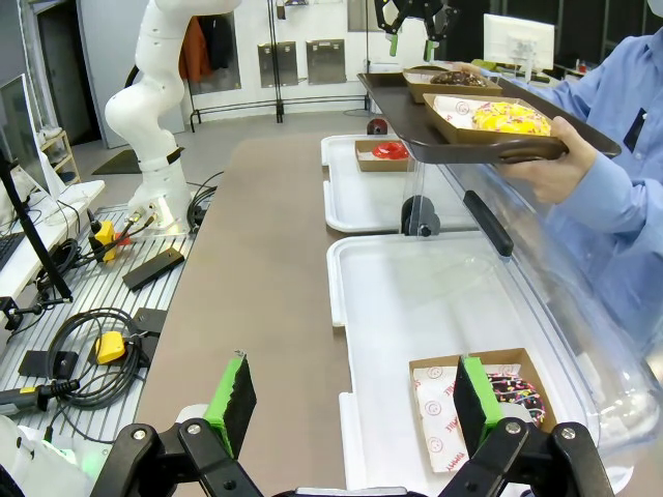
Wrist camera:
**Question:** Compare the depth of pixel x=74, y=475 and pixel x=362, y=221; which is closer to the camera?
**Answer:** pixel x=74, y=475

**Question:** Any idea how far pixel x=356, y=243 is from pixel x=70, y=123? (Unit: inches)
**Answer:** 209.3 inches

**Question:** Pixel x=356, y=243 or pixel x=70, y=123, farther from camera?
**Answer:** pixel x=70, y=123

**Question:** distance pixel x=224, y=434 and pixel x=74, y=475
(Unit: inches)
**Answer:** 20.5 inches

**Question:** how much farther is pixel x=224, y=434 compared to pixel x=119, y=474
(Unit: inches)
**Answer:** 1.0 inches

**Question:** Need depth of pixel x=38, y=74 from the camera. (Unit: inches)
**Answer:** 119.5 inches

